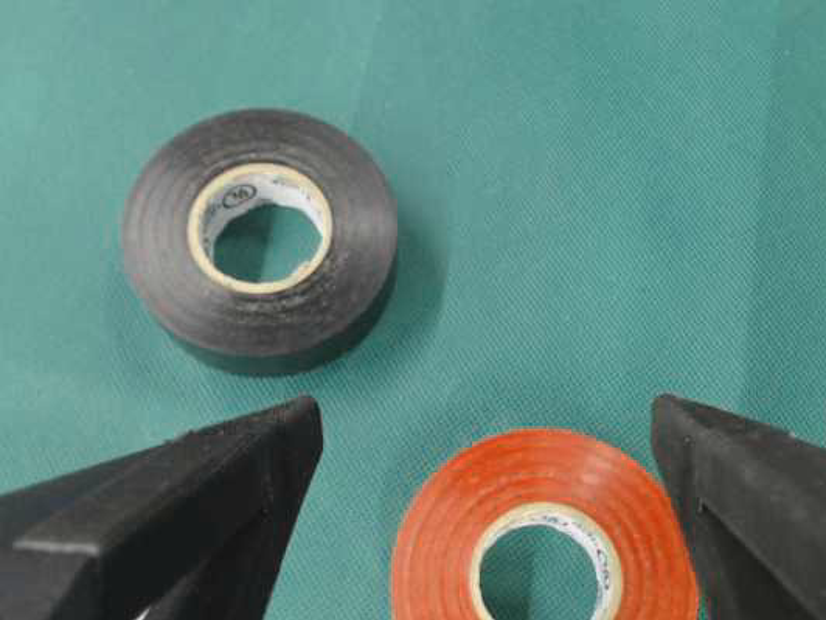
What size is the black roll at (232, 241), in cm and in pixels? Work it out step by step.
True size ~ 6.8 cm
Endpoints: (121, 241), (395, 241)
Apparent size = 395 - 121 = 274 px
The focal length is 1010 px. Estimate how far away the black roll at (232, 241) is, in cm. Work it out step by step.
Distance = focal length * true size / apparent size = 1010 * 6.8 / 274 = 25.1 cm
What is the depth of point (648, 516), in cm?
24.3
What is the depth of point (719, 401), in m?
0.27
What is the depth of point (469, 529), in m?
0.24
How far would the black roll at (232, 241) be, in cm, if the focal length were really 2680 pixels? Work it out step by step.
Distance = focal length * true size / apparent size = 2680 * 6.8 / 274 = 66.5 cm
